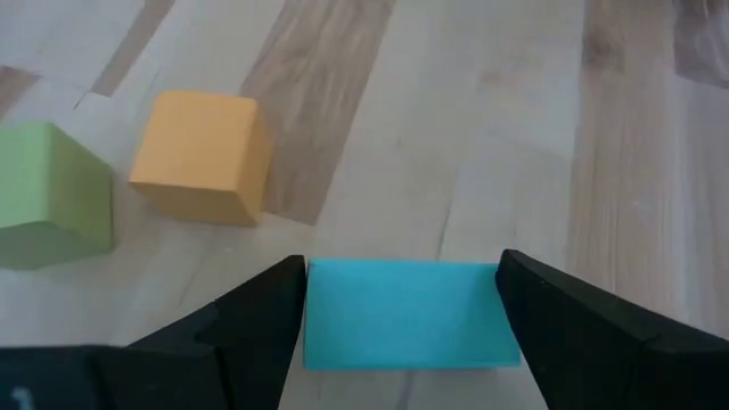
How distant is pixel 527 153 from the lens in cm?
12.7

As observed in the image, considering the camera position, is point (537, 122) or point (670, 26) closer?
point (537, 122)

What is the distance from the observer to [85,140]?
4.41 inches

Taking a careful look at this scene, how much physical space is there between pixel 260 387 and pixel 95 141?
0.304ft

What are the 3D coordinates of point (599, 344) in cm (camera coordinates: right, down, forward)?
(4.1, 2.4, 6.5)

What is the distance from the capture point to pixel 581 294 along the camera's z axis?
0.076 meters

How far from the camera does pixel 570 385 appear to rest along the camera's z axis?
7.4 cm

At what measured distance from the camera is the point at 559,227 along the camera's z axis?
120 mm

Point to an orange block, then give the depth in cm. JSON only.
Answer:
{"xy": [201, 156], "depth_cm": 9.4}

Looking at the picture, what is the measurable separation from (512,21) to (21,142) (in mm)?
164

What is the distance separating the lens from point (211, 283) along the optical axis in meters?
0.104

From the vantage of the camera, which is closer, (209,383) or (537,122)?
(209,383)

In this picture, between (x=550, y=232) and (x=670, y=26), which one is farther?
(x=670, y=26)

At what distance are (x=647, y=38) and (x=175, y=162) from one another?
0.181 m

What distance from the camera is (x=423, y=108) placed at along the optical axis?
0.128 meters

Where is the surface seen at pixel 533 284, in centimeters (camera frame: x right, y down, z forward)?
(3.9, 1.8, 8.6)

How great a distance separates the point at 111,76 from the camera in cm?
11.9

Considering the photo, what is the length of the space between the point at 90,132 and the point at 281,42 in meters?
0.068

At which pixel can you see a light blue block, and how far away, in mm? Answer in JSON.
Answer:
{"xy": [401, 316], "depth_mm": 99}
